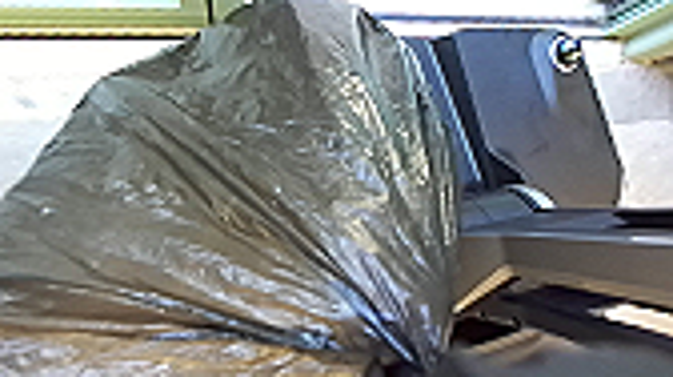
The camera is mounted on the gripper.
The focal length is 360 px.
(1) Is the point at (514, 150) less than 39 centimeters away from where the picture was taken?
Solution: no
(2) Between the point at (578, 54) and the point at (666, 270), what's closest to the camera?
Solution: the point at (666, 270)
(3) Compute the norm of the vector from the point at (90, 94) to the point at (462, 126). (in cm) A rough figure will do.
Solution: 47 centimeters
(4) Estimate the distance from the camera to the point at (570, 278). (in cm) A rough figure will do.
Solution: 25 centimeters
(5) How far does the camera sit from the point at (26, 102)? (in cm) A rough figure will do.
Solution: 62 centimeters
